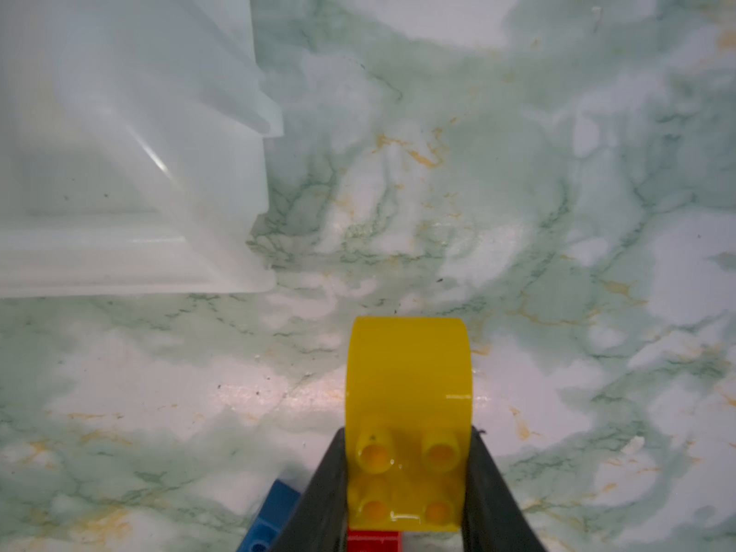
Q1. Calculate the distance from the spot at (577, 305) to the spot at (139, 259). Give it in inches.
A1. 6.3 in

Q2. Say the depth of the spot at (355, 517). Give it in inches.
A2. 3.2 in

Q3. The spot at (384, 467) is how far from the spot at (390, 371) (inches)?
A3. 0.8 in

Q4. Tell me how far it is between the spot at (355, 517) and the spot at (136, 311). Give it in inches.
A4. 5.1 in

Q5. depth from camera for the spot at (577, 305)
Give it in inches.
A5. 4.9 in

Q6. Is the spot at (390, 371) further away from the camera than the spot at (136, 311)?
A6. no

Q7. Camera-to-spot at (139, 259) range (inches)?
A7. 3.9 in

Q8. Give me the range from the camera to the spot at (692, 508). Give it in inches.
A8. 5.2 in

